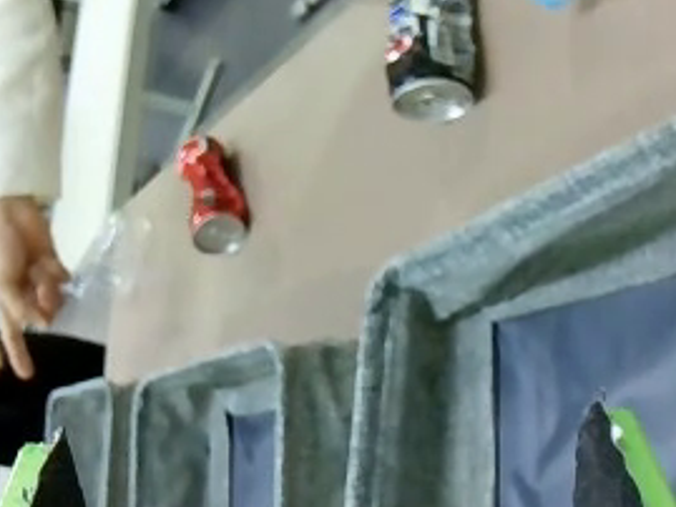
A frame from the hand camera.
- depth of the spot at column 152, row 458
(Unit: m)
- 0.795 m.
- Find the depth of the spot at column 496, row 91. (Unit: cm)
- 54.6 cm.
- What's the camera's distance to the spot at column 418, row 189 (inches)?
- 24.0 in.
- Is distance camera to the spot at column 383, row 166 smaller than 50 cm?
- No.
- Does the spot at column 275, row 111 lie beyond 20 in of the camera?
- Yes.
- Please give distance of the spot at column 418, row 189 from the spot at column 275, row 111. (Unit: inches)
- 10.9 in.
